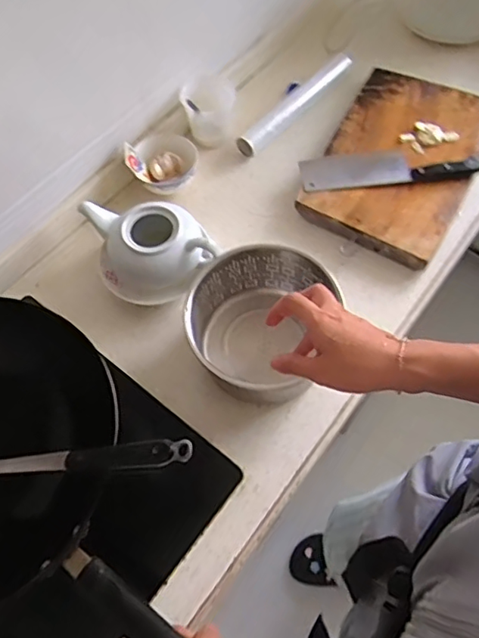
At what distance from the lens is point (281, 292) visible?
33.59 inches

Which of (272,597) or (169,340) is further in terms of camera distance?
(272,597)

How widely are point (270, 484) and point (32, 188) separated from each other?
2.300 ft

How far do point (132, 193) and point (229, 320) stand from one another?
278 millimetres

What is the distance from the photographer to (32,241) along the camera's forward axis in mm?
888

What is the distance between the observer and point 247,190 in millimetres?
938

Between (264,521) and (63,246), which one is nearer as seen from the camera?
(264,521)

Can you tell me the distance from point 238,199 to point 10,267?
0.384 meters

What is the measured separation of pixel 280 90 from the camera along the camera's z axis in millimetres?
1115

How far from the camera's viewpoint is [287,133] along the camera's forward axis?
3.326 ft

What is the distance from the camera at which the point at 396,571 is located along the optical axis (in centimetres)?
49.5

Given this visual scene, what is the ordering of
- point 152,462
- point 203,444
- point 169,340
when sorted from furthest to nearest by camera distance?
point 169,340 > point 203,444 > point 152,462

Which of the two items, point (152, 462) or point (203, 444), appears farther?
point (203, 444)

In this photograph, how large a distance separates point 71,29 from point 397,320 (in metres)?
0.708

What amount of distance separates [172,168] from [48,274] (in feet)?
0.900

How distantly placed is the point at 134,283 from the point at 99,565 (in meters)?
0.413

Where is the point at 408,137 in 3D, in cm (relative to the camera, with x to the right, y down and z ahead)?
(30.4, -32.7, 96.3)

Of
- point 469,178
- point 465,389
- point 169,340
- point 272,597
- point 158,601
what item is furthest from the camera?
point 272,597

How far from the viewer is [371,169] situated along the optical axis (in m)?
0.939

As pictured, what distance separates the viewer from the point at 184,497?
75.8 cm

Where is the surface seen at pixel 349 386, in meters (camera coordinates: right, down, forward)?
(0.095, 0.057, 0.480)

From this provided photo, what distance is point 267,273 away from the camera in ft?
2.701

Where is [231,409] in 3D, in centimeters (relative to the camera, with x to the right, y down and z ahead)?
(-1.1, 12.7, 80.0)
